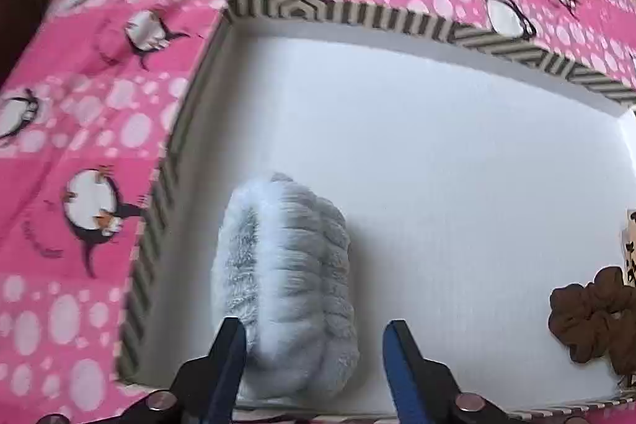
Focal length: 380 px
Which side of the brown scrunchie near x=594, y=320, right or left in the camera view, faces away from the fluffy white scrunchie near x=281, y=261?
Right.
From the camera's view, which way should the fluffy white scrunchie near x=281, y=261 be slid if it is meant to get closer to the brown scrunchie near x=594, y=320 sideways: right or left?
Right.
